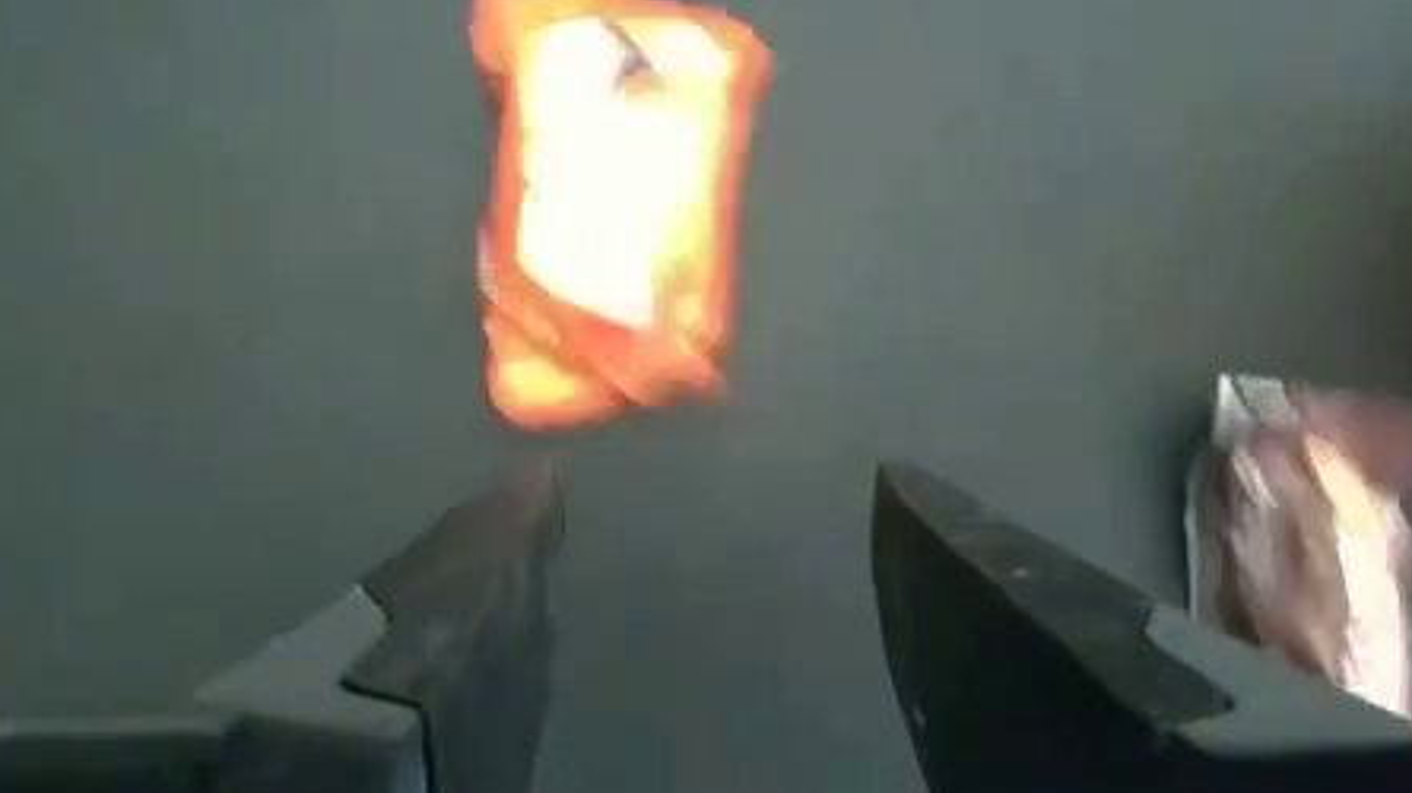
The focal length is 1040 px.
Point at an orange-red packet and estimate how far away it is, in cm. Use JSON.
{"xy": [623, 191], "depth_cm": 18.0}
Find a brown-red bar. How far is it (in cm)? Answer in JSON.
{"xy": [1315, 537], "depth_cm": 18.0}
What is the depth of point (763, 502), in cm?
19.5
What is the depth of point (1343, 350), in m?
0.20
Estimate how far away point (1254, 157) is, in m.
0.21
